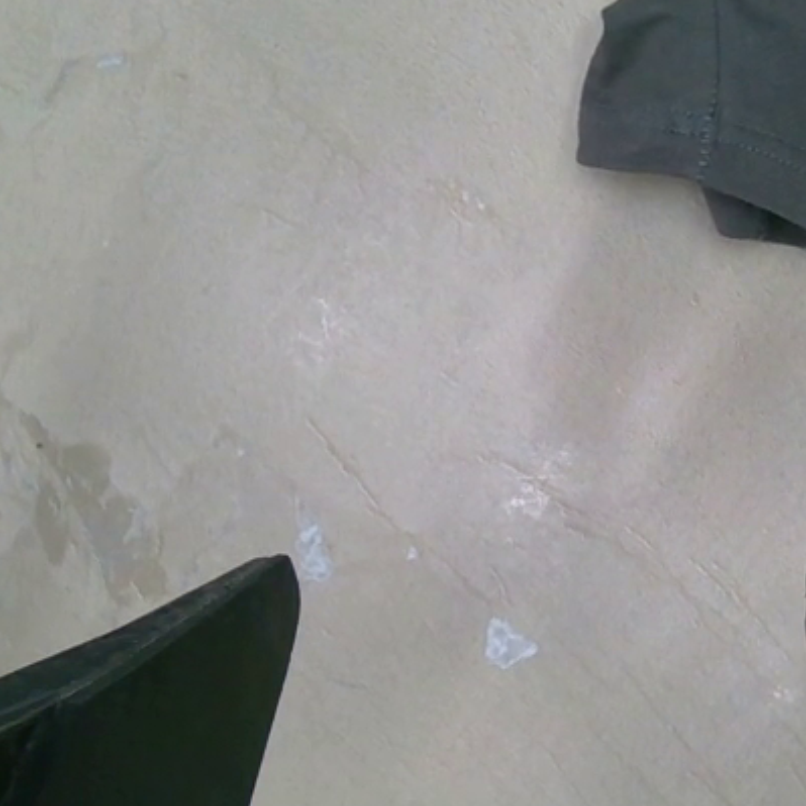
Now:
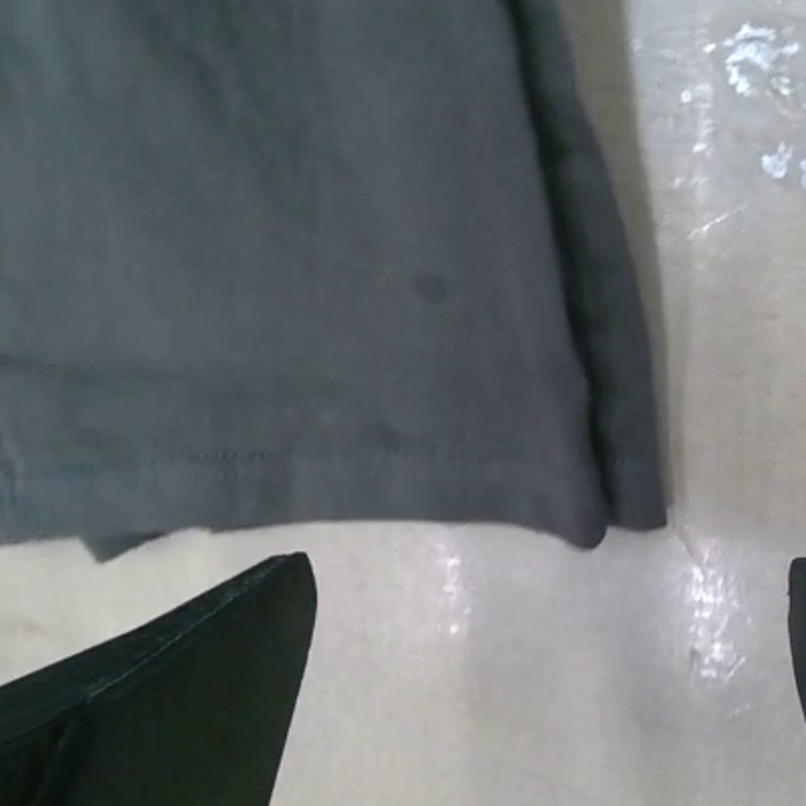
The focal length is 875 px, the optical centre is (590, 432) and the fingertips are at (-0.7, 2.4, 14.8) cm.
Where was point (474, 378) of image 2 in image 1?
out of view
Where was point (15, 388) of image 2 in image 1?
[752, 43]
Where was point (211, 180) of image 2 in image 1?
out of view
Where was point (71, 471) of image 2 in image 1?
[781, 145]
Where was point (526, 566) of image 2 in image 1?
out of view
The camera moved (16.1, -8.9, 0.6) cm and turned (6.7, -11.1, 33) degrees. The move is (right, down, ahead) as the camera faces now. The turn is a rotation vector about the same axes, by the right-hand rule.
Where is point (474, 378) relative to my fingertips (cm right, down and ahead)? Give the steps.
Same point in image 1: out of view, so can't triangulate
Depth by eye ≈ 19.9 cm
Right of the camera = (x - centre x) * depth / focal length = (474 - 590) * 19.9 / 875 = -2.6 cm
Down from the camera = (y - centre y) * depth / focal length = (378 - 432) * 19.9 / 875 = -1.2 cm
From the fingertips = (right, down, depth) - fingertips = (-2.6, -1.2, 19.9) - (-0.7, 2.4, 14.8) = (-1.9, -3.6, 5.1) cm
Between the fingers? no
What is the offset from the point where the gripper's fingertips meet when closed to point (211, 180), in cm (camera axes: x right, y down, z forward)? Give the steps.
Same point in image 1: out of view, so can't triangulate
Depth by eye ≈ 20.2 cm
Right of the camera = (x - centre x) * depth / focal length = (211 - 590) * 20.2 / 875 = -8.7 cm
Down from the camera = (y - centre y) * depth / focal length = (180 - 432) * 20.2 / 875 = -5.8 cm
From the fingertips = (right, down, depth) - fingertips = (-8.7, -5.8, 20.2) - (-0.7, 2.4, 14.8) = (-8.0, -8.2, 5.4) cm
Between the fingers? no
